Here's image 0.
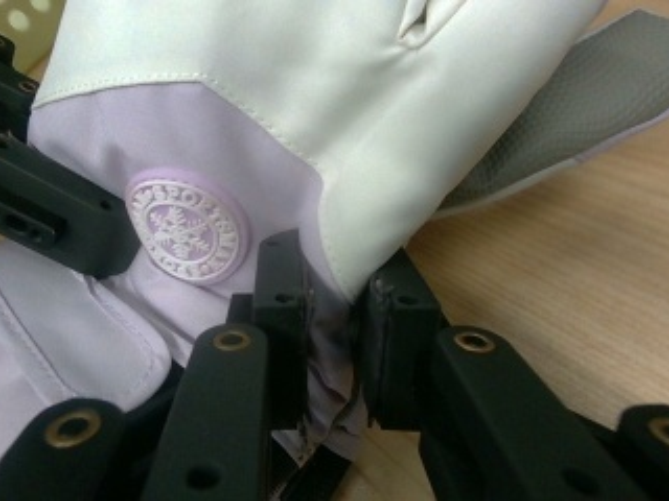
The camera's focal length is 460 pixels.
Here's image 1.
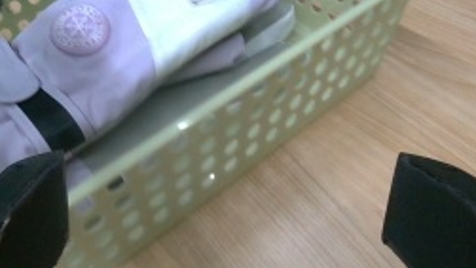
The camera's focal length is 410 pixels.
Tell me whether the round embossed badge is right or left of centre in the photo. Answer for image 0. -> left
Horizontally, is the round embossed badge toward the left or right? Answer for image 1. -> left
